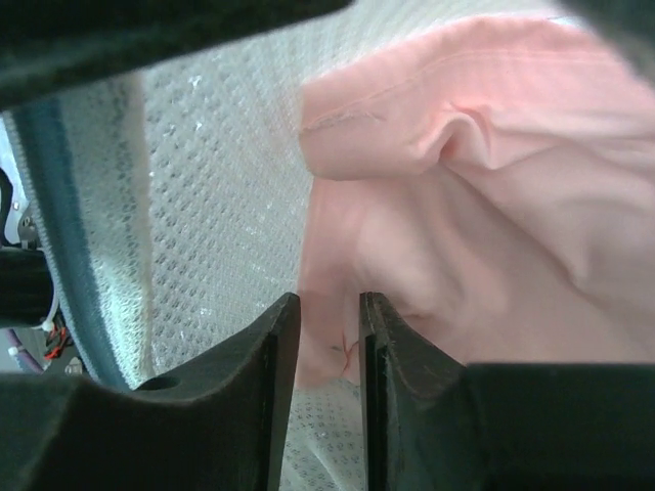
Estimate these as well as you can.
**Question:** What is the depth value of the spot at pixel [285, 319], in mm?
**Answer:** 116

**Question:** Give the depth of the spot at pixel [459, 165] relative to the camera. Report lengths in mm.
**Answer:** 165

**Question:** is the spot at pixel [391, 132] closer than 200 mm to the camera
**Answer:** Yep

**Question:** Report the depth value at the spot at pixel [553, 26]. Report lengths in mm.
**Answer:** 157

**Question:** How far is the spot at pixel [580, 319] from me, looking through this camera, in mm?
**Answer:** 152

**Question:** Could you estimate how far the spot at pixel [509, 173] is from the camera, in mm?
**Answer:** 157

